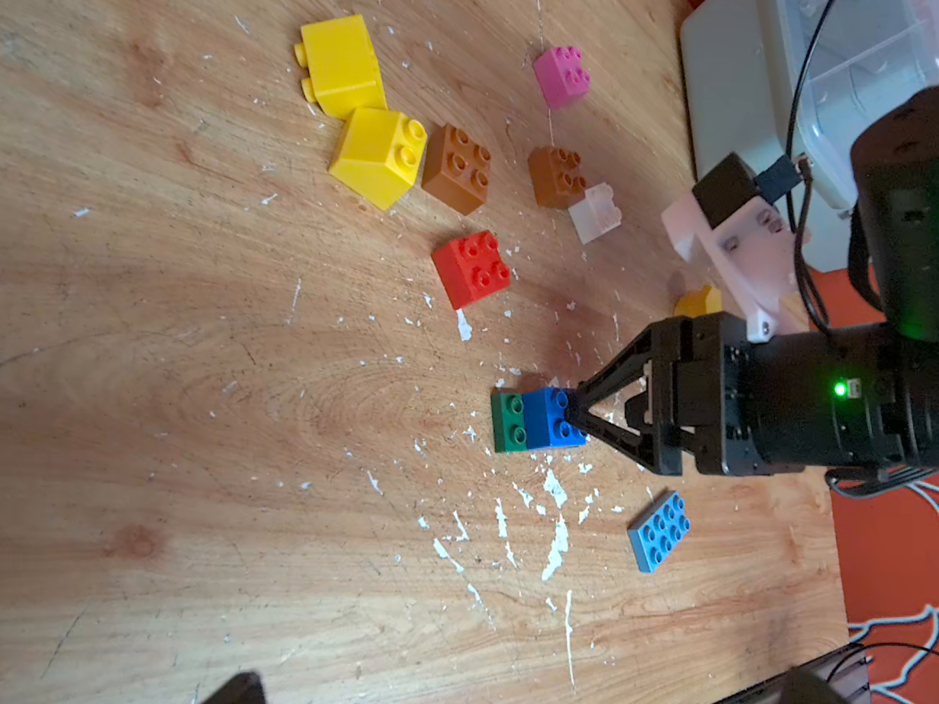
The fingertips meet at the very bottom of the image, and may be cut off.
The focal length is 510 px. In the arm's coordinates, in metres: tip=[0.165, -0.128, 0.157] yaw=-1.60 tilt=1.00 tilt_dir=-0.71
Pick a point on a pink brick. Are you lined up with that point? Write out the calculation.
Pink brick: at (564, 78)
Going straight down, the gripper lands at: (254, 617)
Offset right in the image ≈ 0.163 m
Offset up in the image ≈ 0.328 m
Image right, in the arm's axes = (cos(yaw), sin(yaw)) = (cos(-1.60), sin(-1.60)) = (-0.029, -1.000)
Image up, in the arm's axes = (-sin(yaw), cos(yaw)) = (1.000, -0.029)
Move = offset right × image right + offset up × image up = 0.163 × (-0.029, -1.000) + 0.328 × (1.000, -0.029) = (0.323, -0.173) m
New position = tip + move = (0.165, -0.128) + (0.323, -0.173) = (0.488, -0.301) m
Distance to move = √(0.323² + (-0.173)²) = 0.366 m
Lined up (within 0.02 m)? 0.366 ≥ 0.02, so no
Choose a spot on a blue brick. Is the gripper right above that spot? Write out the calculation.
Blue brick: at (660, 529)
Going straight down, the gripper lands at: (254, 617)
Offset right in the image ≈ 0.273 m
Offset up in the image ≈ 0.034 m
Image right, in the arm's axes = (cos(yaw), sin(yaw)) = (cos(-1.60), sin(-1.60)) = (-0.029, -1.000)
Image up, in the arm's axes = (-sin(yaw), cos(yaw)) = (1.000, -0.029)
Move = offset right × image right + offset up × image up = 0.273 × (-0.029, -1.000) + 0.034 × (1.000, -0.029) = (0.026, -0.274) m
New position = tip + move = (0.165, -0.128) + (0.026, -0.274) = (0.191, -0.402) m
Distance to move = √(0.026² + (-0.274)²) = 0.275 m
Lined up (within 0.02 m)? 0.275 ≥ 0.02, so no
